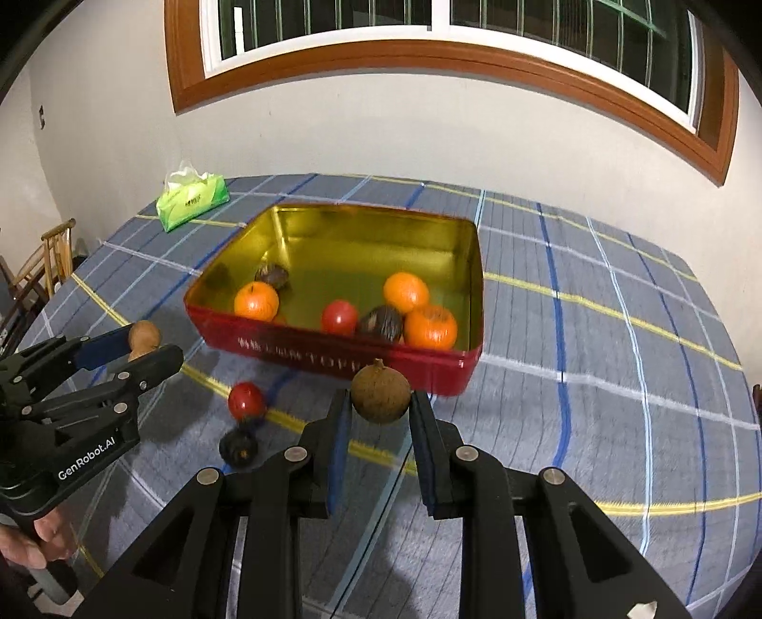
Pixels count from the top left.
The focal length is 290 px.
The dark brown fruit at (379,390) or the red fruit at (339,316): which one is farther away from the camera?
red fruit
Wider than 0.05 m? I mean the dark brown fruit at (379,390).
no
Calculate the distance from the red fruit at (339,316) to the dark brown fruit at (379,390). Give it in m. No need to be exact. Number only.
0.12
